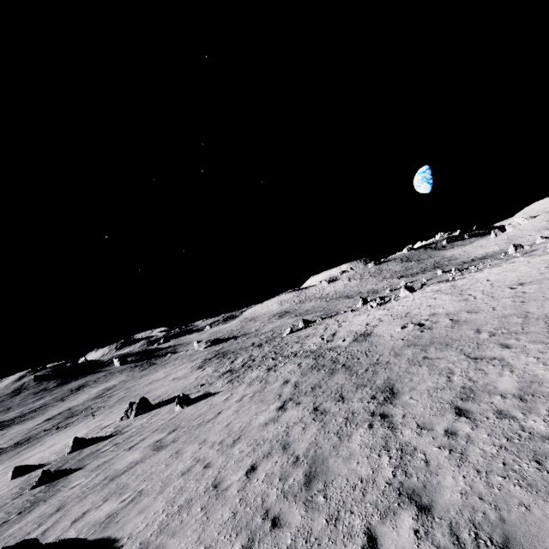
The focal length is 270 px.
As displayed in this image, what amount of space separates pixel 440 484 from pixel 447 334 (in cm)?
914

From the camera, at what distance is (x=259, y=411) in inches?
476

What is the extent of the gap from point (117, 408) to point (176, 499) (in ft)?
83.3

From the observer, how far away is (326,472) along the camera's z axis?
656 centimetres

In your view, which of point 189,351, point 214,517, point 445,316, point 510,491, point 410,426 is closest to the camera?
point 510,491

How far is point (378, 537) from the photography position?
4539 mm

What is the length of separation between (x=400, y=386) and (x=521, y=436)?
4.08 meters

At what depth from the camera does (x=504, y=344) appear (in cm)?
952

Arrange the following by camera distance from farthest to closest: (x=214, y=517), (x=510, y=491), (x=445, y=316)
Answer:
(x=445, y=316) → (x=214, y=517) → (x=510, y=491)

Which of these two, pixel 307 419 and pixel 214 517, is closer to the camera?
pixel 214 517

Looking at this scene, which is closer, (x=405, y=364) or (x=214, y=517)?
(x=214, y=517)

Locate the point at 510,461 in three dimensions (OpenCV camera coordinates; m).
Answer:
(4.35, 3.44, 5.05)

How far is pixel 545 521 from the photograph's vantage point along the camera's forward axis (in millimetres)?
3891

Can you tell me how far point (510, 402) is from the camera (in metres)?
6.60

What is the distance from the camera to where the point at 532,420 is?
5809 mm

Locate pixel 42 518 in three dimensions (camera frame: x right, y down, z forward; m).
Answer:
(-7.98, 8.40, 9.45)

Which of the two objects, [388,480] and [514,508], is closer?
[514,508]

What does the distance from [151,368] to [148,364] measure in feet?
41.7

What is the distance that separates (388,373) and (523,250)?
22582 mm

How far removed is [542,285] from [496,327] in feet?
16.4

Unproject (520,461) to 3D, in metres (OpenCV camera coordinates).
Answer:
(4.45, 3.39, 4.96)

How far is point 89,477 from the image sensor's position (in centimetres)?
1177

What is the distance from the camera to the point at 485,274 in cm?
2152
